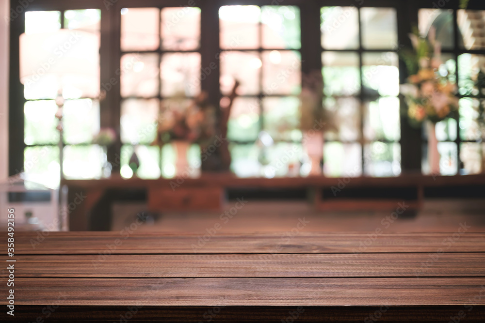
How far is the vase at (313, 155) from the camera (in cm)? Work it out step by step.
Opposite edges: (313, 130), (313, 175)
Physical span: about 37.3 cm
Span in the image = 175 - 130 = 45 px
Focal length: about 330 px
Distance from the camera = focal length * physical span / span in the image = 330 * 37.3 / 45 = 273.5 cm
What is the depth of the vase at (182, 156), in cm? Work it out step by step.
Opposite edges: (181, 140), (181, 177)
Physical span: about 29.6 cm
Span in the image = 177 - 140 = 37 px
Distance from the camera = focal length * physical span / span in the image = 330 * 29.6 / 37 = 264.0 cm
